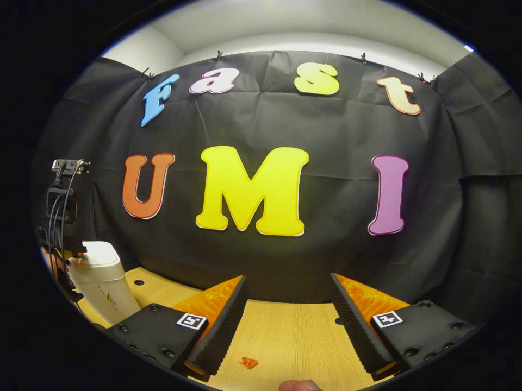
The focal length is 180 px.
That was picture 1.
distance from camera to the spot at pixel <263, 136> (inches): 20.6
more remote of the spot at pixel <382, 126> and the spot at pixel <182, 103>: spot at pixel <182, 103>
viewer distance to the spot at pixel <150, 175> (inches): 23.0
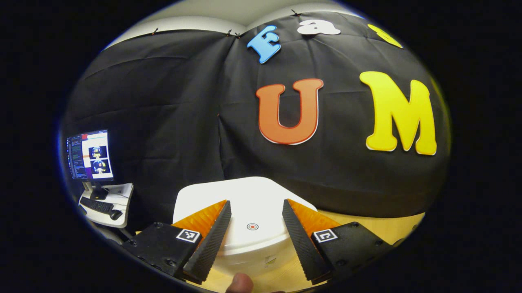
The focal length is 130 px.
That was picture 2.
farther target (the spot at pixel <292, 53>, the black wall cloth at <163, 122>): black wall cloth at <163, 122>
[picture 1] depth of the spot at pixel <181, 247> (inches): 21.9
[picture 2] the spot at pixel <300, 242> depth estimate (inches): 2.8
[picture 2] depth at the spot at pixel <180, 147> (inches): 24.3
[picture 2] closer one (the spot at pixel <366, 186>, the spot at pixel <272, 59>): spot at pixel <366, 186>
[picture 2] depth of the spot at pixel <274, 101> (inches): 19.5
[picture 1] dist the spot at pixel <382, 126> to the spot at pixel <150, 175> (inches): 35.4
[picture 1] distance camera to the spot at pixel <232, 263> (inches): 20.9
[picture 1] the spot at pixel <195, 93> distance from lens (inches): 23.0
